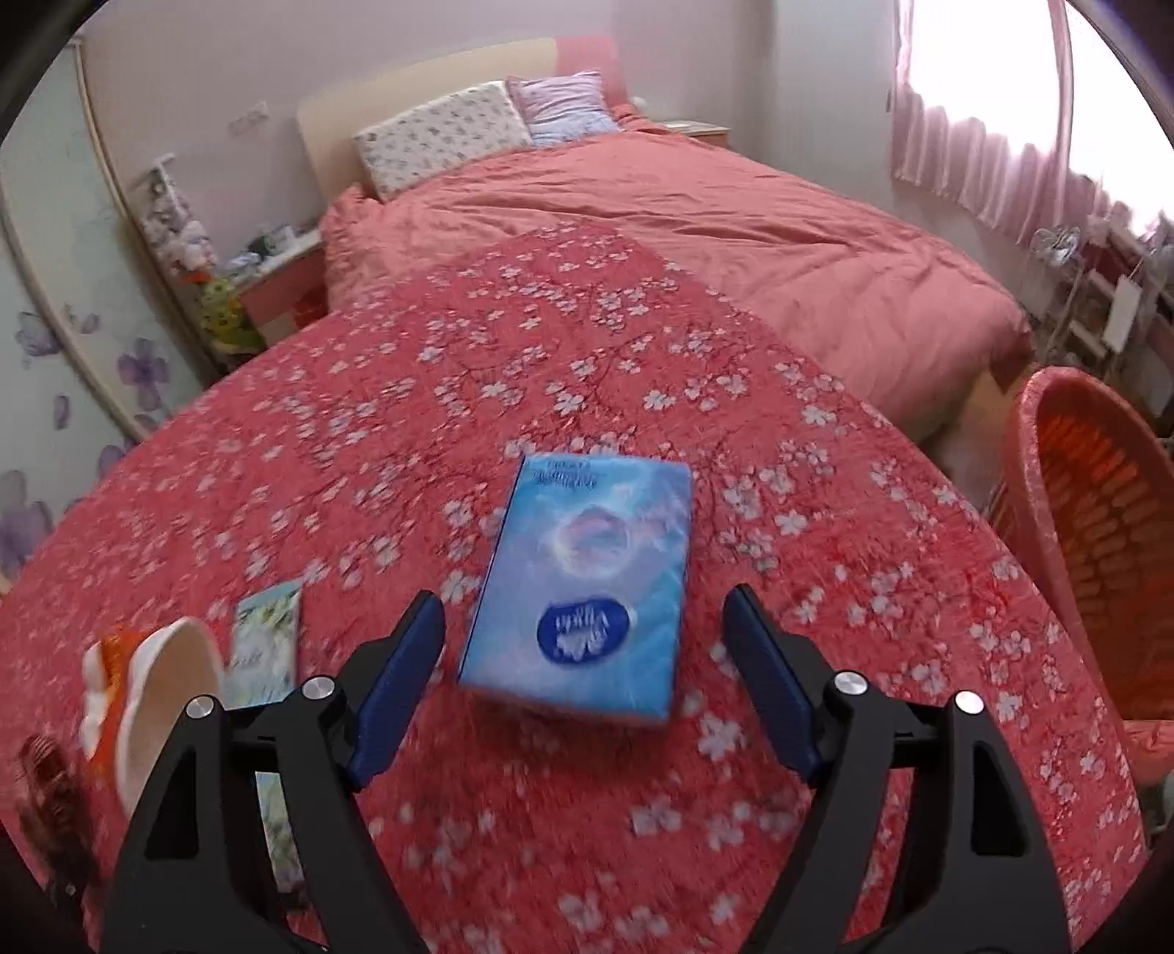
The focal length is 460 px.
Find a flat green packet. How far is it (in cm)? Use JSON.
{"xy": [266, 639], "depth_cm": 11.8}
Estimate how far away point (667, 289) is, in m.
0.227
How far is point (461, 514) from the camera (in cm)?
15.2
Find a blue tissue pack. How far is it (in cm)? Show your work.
Location: (588, 580)
Edges: (488, 569), (684, 597)
Size in pixels = √((684 - 488)² + (597 - 569)²) = 198 px
True size ≈ 4.9 cm
Distance from the camera = focal length · true size / size in pixels = 460 · 4.9 / 198 = 11.4 cm
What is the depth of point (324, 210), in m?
1.433
